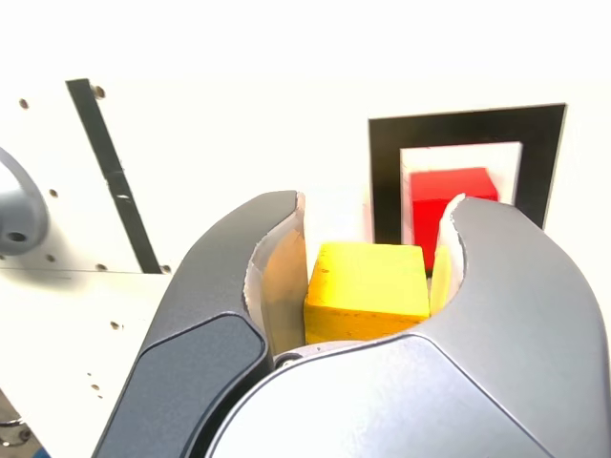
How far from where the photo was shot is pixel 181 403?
60 mm

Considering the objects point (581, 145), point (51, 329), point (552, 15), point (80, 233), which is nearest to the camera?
point (552, 15)

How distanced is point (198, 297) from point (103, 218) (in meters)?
0.248

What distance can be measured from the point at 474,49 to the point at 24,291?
0.421 metres

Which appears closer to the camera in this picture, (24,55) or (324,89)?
(324,89)

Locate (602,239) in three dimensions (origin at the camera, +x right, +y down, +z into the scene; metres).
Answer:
(0.170, 0.006, 0.209)

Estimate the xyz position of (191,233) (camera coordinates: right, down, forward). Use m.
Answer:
(-0.082, 0.003, 0.275)

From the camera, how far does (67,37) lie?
224 mm

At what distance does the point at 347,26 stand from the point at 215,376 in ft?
0.599

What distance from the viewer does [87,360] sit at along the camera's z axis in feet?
1.275

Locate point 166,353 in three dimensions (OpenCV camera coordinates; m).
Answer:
(-0.025, 0.023, 0.068)

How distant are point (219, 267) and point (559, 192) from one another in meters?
0.201

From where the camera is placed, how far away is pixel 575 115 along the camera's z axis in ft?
0.602

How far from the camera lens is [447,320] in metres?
0.063

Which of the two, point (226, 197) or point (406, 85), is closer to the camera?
point (406, 85)

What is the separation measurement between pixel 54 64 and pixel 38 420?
0.476m

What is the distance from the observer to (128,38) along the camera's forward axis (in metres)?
0.216

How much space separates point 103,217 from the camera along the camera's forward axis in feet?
0.940

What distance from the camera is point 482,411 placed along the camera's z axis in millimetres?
51

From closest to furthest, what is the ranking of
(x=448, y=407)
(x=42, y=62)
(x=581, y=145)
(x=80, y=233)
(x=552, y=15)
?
(x=448, y=407) < (x=552, y=15) < (x=581, y=145) < (x=42, y=62) < (x=80, y=233)

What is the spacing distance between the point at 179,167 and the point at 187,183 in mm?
12

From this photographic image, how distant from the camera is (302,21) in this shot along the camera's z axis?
191 mm

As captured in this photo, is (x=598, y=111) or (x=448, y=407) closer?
(x=448, y=407)
